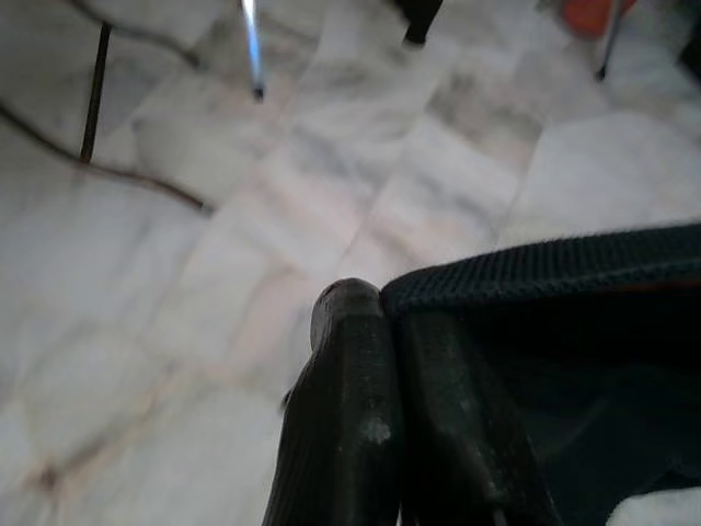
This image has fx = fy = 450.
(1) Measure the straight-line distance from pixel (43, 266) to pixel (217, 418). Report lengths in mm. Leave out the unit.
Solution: 433
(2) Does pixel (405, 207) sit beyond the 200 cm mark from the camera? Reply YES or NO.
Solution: NO
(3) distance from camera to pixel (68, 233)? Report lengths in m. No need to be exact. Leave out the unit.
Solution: 0.80
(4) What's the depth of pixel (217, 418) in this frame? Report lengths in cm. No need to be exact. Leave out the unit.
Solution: 66
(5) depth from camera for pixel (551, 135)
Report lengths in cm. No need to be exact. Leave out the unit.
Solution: 109
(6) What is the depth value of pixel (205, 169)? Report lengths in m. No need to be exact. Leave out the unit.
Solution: 0.87
